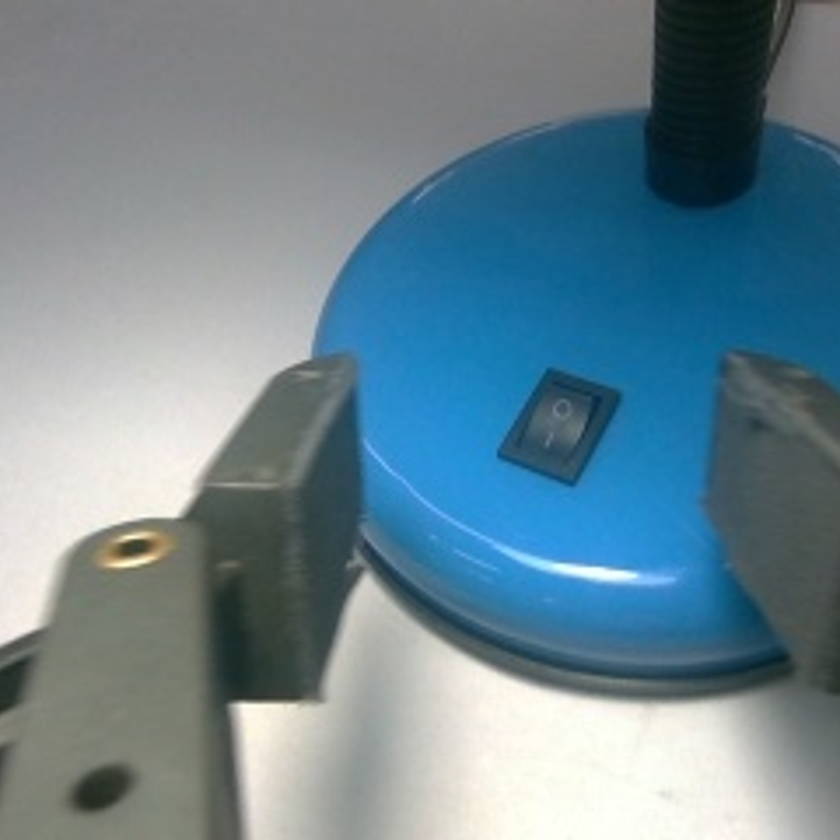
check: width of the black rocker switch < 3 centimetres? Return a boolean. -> True
